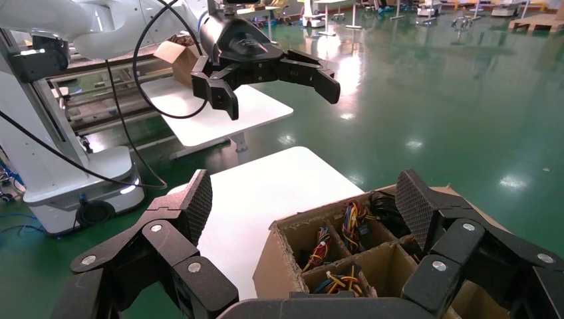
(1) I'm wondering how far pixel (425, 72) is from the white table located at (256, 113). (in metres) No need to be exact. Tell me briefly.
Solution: My estimate is 2.6 metres.
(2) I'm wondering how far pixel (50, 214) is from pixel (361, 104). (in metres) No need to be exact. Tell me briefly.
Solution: My estimate is 2.4 metres.
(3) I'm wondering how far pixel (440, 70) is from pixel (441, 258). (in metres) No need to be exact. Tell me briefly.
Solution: My estimate is 3.7 metres.
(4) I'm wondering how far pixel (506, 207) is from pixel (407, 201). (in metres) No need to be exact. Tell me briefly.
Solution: My estimate is 1.8 metres.
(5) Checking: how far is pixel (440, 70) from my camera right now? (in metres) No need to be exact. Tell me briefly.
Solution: 3.2 metres from the camera.
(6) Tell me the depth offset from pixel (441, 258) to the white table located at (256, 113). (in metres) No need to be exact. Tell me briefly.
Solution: 1.3 metres.
